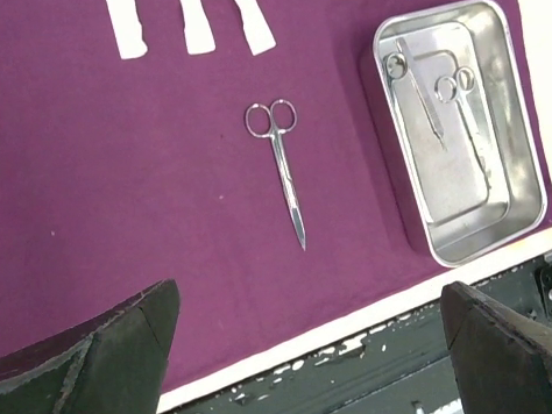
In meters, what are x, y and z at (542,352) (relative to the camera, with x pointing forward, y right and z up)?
(0.081, 0.050, -0.028)

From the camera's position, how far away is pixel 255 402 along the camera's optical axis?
0.414 metres

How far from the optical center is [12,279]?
354mm

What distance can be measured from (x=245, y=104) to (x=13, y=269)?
0.748ft

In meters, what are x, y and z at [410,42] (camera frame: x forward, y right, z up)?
(0.462, 0.137, 0.167)

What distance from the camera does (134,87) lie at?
382mm

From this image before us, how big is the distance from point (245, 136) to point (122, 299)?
173mm

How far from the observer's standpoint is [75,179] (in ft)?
1.209

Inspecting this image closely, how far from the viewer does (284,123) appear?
0.423m

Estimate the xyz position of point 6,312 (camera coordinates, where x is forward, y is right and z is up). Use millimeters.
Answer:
(353, -204, -80)

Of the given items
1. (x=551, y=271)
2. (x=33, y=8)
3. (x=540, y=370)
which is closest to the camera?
(x=540, y=370)

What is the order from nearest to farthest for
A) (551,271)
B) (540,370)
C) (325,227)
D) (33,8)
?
1. (540,370)
2. (33,8)
3. (325,227)
4. (551,271)

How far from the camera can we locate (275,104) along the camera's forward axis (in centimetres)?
41.8

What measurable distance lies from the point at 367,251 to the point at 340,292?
0.049m

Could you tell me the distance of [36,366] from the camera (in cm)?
8.1

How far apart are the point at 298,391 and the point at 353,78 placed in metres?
0.307

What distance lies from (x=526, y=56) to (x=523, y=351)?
0.535 meters

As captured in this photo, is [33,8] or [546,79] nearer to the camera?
[33,8]

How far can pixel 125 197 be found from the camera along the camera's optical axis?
38.0cm

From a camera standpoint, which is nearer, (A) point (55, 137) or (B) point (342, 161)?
(A) point (55, 137)

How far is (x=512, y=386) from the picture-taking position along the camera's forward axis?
3.57 inches

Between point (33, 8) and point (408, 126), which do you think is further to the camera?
point (408, 126)

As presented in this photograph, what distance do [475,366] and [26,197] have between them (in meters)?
0.348
